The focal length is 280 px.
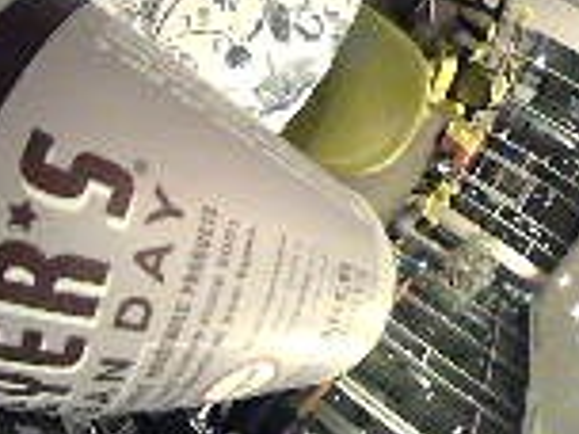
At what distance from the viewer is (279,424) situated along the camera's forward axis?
1.577 metres

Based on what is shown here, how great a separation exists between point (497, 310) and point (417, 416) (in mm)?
2242

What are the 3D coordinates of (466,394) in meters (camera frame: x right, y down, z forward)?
(2.379, 2.418, 3.126)

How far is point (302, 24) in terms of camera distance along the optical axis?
1.102ft

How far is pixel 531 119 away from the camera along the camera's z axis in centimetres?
359.6

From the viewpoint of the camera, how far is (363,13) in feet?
1.989

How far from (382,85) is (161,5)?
574 millimetres

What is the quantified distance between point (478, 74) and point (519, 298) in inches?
153.20

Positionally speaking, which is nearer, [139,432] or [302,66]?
[302,66]

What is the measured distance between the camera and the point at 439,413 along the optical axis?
3.134 meters

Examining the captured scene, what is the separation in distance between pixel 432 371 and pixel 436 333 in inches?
25.33

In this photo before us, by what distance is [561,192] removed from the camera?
3.497m

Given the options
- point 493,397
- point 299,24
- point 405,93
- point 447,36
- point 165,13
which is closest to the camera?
point 165,13

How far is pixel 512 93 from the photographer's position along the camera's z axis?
141.47 inches

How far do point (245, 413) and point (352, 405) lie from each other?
2.430 metres

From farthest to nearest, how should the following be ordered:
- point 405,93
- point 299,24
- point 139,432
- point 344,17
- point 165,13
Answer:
point 139,432 → point 405,93 → point 344,17 → point 299,24 → point 165,13

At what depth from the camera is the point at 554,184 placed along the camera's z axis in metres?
3.567

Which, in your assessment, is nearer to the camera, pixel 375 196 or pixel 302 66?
pixel 302 66

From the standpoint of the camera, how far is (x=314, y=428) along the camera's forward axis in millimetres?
3204

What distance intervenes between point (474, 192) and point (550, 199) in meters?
1.347

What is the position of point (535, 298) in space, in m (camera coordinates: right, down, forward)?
(4.010, 1.365, 3.693)

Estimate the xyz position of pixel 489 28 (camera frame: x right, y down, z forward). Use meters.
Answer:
(2.053, -1.946, 2.226)

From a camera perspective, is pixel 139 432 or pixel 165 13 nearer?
pixel 165 13
